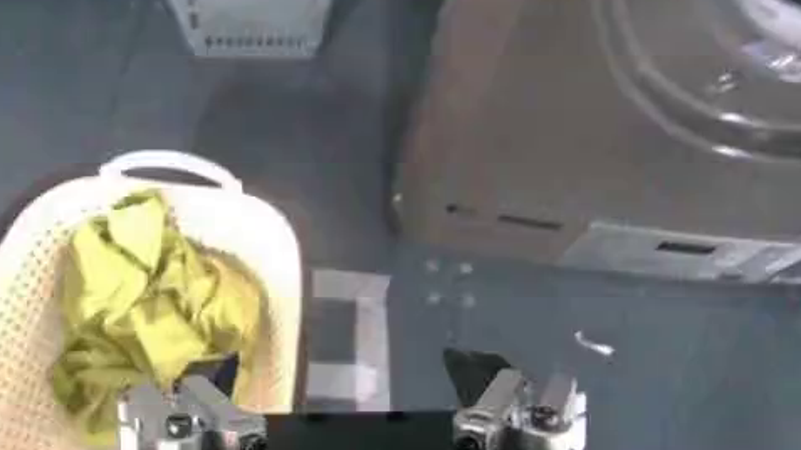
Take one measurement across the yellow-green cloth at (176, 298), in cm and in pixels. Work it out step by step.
Actual size ≈ 20.2 cm
Endpoints: (65, 342), (248, 271)
Size in the image = √((248 − 65)² + (342 − 271)²) = 196 px
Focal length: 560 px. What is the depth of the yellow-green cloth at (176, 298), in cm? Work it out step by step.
Depth = focal length × actual size / size in the image = 560 × 20.2 / 196 = 57.7 cm
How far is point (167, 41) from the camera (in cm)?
89.1
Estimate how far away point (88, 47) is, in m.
0.874
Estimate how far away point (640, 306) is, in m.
0.719
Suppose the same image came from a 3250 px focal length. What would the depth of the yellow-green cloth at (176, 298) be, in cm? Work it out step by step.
Depth = focal length × actual size / size in the image = 3250 × 20.2 / 196 = 334.9 cm
